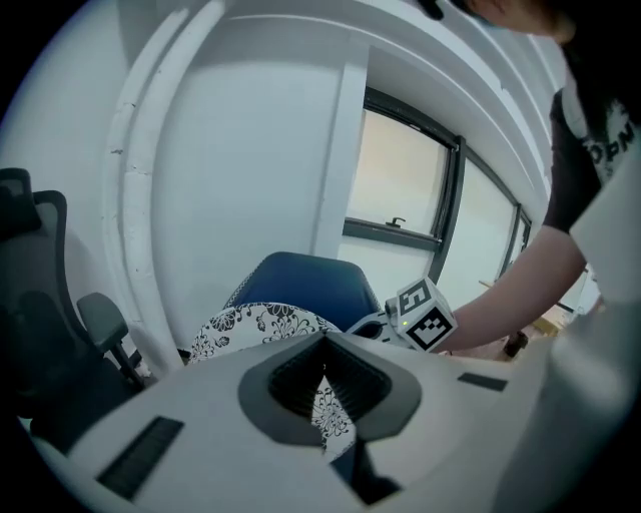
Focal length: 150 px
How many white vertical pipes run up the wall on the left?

Two

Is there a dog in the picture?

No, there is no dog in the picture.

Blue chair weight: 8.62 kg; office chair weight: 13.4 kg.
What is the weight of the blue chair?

8.62 kg

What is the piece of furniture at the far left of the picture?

A black office chair

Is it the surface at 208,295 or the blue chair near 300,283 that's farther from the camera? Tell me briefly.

the surface at 208,295

